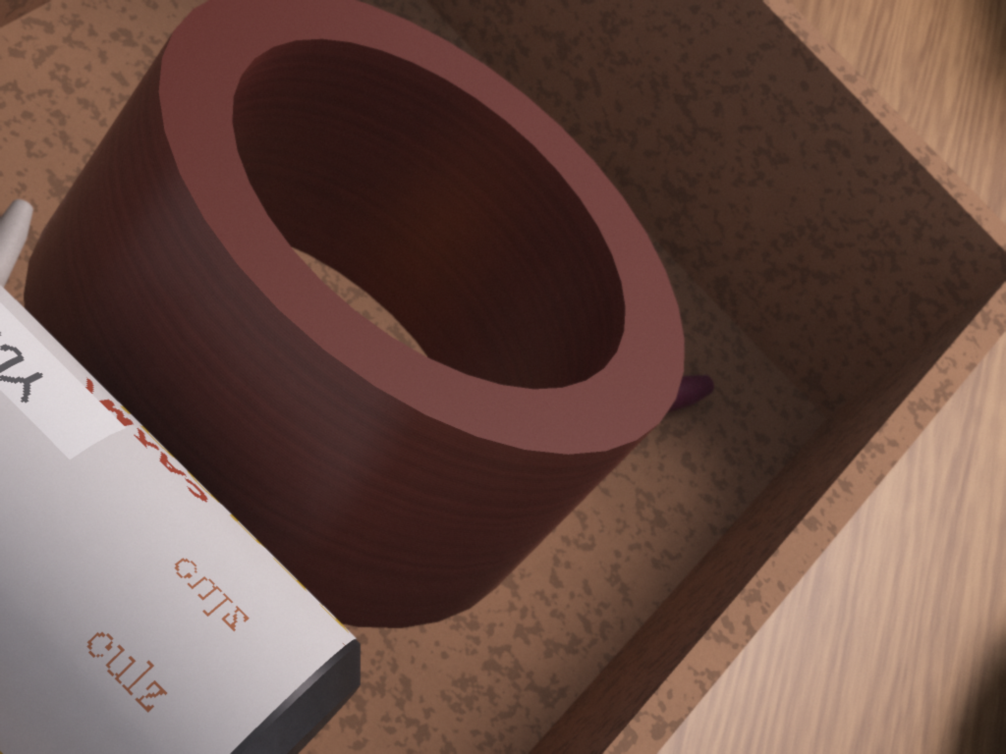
Pixel (57, 196) appears at a camera distance of 0.42 metres.
Pixel (890, 326) appears at a camera distance of 0.47 metres.
The additional distance from the camera to pixel (144, 287), beyond pixel (42, 645), is 0.04 metres.
For pixel (563, 67) versus pixel (29, 305), the deeper object is pixel (563, 67).
The actual distance between pixel (144, 287) and pixel (42, 645) is close to 0.07 metres.
The depth of pixel (88, 10) is 0.45 metres.
Pixel (29, 305) lies at a distance from pixel (57, 196) of about 0.09 metres.
As the crow flies, pixel (88, 10) to pixel (563, 67) is 0.11 metres.
